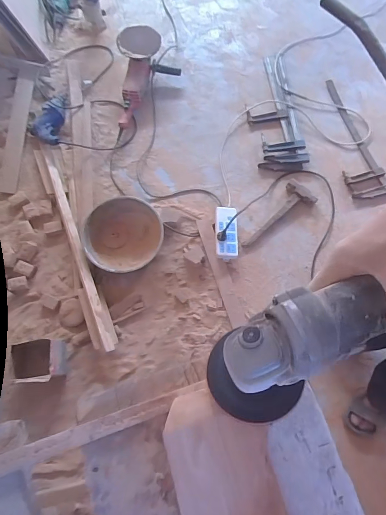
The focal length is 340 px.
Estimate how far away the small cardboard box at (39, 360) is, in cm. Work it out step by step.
Edges: (11, 358), (68, 358)
Real size ≈ 17.8 cm
Size in the image = 68 - 11 = 57 px
Distance from the camera = focal length · real size / size in the image = 340 · 17.8 / 57 = 106.2 cm
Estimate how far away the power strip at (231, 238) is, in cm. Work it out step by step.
Edges: (225, 207), (227, 260)
Real size ≈ 19.5 cm
Size in the image = √((227 - 225)² + (260 - 207)²) = 53 px
Distance from the camera = focal length · real size / size in the image = 340 · 19.5 / 53 = 125.1 cm
